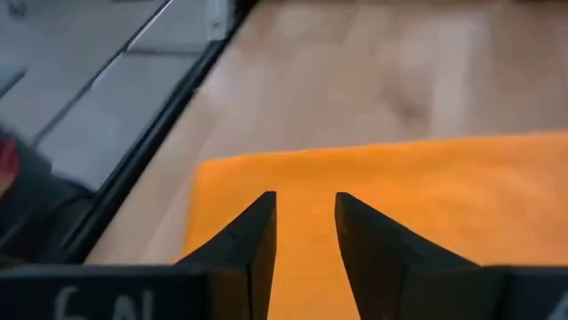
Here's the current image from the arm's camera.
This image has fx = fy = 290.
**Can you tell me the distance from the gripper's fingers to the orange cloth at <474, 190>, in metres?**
0.141

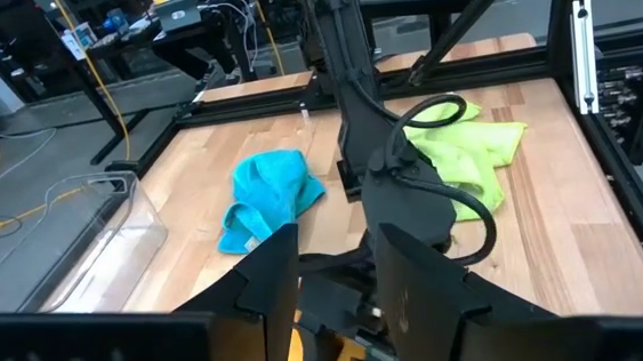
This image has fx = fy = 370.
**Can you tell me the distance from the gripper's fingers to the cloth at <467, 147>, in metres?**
0.441

